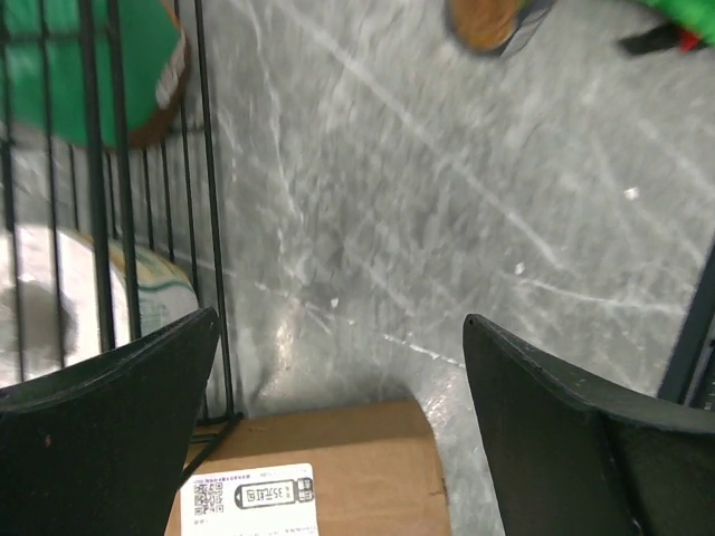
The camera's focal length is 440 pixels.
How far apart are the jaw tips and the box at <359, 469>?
About 13.5 cm straight-line.

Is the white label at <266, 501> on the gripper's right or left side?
The answer is left.

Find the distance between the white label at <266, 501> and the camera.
Maybe 24.4 cm.

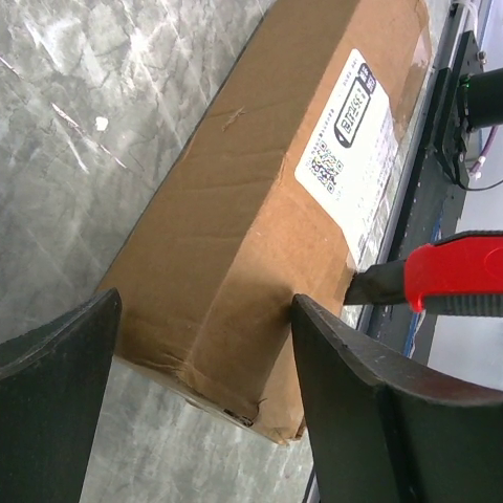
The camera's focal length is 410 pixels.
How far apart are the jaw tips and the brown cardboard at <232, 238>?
About 2.7 cm straight-line.

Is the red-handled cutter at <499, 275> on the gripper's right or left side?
The answer is right.

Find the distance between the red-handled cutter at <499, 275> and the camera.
Maybe 14.5 cm.

